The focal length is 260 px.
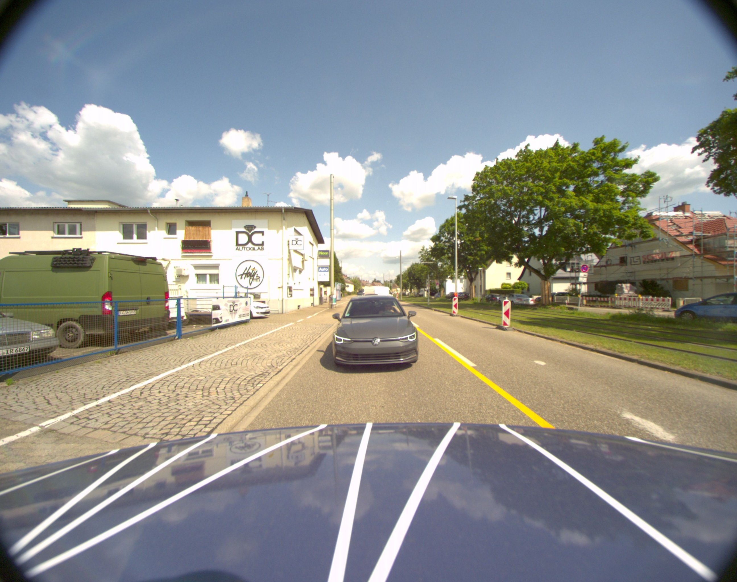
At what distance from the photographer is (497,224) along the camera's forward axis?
2226 cm

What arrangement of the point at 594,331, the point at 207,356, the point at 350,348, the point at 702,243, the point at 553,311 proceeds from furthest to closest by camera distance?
the point at 702,243
the point at 553,311
the point at 594,331
the point at 207,356
the point at 350,348

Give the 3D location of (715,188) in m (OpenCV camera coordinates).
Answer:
(14.22, -4.32, 10.65)

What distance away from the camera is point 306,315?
705 inches

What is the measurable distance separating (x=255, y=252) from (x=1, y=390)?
1438 centimetres

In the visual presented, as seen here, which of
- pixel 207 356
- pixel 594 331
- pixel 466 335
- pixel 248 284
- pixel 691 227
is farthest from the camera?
pixel 691 227

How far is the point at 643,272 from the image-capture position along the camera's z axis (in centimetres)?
2767

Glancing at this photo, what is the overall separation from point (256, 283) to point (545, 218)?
78.6 ft

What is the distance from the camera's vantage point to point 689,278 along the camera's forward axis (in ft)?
75.2

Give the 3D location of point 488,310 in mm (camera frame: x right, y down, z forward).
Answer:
(10460, 1442, 22875)

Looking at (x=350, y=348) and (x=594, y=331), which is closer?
(x=350, y=348)

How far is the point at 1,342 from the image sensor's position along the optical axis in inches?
173

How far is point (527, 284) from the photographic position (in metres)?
48.2

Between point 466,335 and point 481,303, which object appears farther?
point 481,303

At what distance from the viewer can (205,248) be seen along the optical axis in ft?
58.1

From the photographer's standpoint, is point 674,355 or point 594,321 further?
point 594,321

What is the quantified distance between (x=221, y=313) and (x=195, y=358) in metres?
4.26

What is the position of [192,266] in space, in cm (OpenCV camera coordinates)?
(-1231, -191, 1795)

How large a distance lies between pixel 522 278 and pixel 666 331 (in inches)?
1687

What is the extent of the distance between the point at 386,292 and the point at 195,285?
84.5 ft

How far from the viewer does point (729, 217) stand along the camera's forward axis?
27338mm

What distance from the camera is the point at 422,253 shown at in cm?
5686

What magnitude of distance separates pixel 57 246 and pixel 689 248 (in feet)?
168
